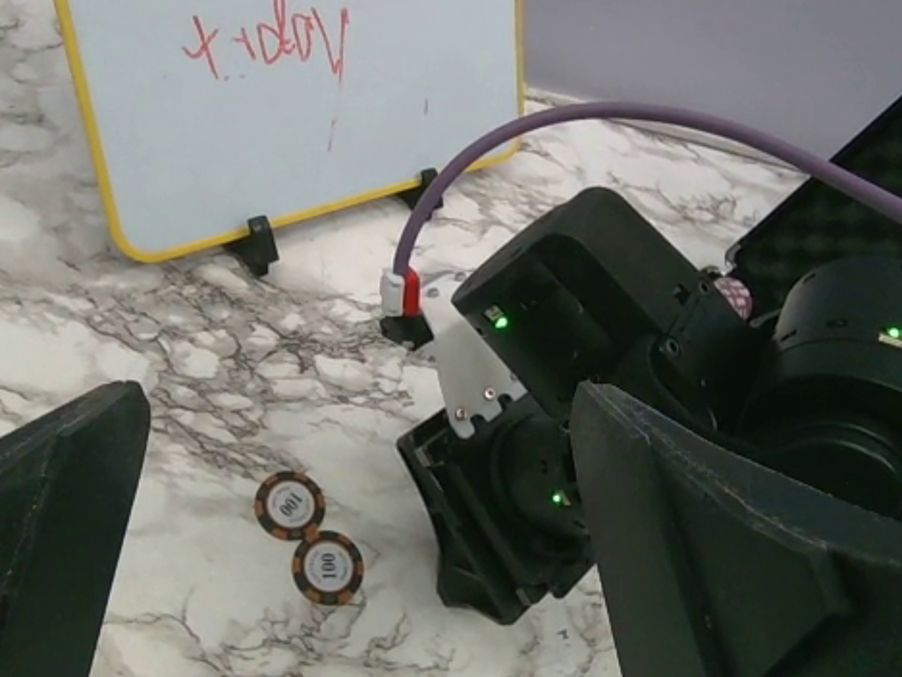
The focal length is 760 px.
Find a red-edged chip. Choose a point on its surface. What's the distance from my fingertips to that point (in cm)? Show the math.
Where the fingertips would meet: pixel (357, 402), depth ≈ 14.9 cm
Red-edged chip: pixel (290, 504), depth ≈ 42.6 cm
Ahead = object depth − fingertip depth = 42.6 − 14.9 = 27.7 cm
Right of the fingertips ≈ -5.1 cm
Down from the fingertips ≈ 9.3 cm
Distance = √(ahead² + right² + down²) = √(27.7² + (-5.1)² + 9.3²) = 29.7 cm
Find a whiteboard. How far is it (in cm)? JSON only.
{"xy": [290, 8], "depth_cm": 47.5}
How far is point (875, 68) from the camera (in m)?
0.758
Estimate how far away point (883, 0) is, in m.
0.694
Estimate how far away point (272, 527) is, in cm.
41.4
